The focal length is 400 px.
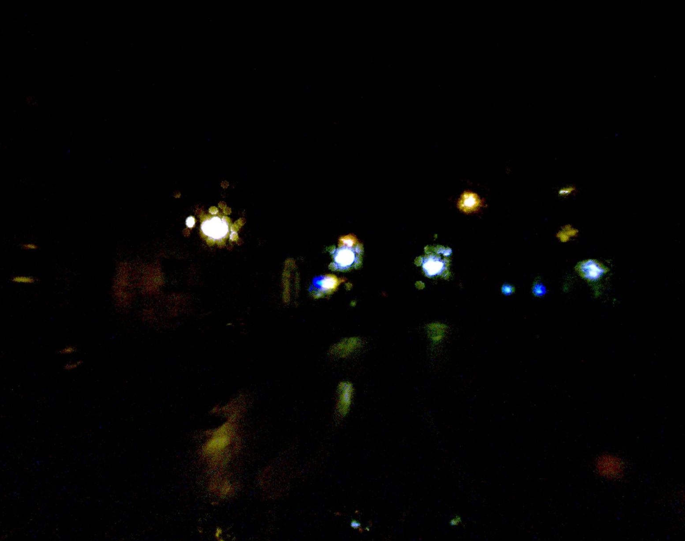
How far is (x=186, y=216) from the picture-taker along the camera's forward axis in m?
14.6

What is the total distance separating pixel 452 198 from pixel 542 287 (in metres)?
14.5

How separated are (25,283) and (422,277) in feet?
154

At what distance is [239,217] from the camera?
17686 mm

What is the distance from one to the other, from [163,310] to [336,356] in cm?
657

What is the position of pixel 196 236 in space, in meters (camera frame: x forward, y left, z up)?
(15.10, 5.80, 1.34)

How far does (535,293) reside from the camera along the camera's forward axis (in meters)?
40.6

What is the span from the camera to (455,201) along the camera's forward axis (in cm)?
4837

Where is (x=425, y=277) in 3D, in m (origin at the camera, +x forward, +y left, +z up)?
(52.08, -9.48, -0.96)

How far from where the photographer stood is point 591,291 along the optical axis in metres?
37.6

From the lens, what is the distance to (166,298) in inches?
522

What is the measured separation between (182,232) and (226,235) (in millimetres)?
2802

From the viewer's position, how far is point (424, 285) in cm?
5207

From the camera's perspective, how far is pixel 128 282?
11914 mm

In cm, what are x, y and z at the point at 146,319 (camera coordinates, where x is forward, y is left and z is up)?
(1238, 657, -161)

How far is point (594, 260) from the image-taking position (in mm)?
37509
